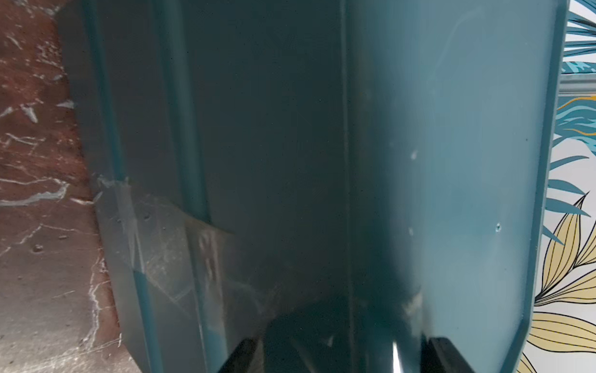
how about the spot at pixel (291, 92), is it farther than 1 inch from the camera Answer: Yes
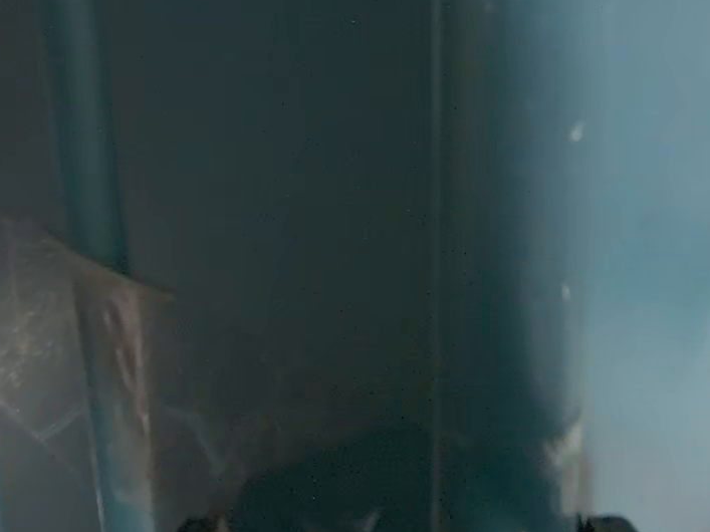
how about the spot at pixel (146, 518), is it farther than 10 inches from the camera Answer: No
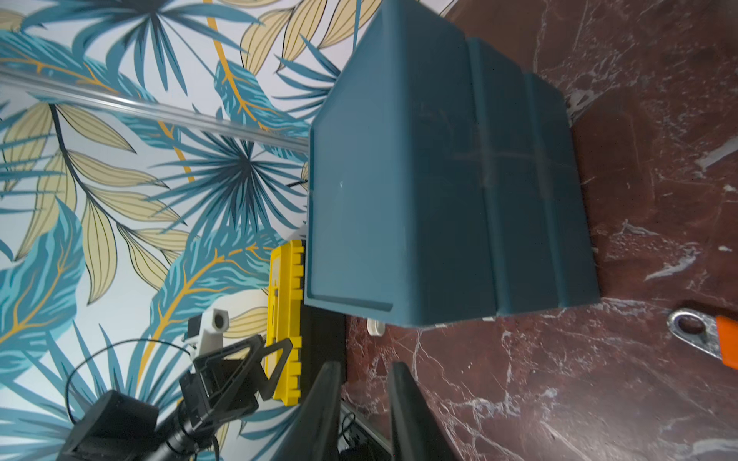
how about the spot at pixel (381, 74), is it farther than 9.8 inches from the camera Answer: No
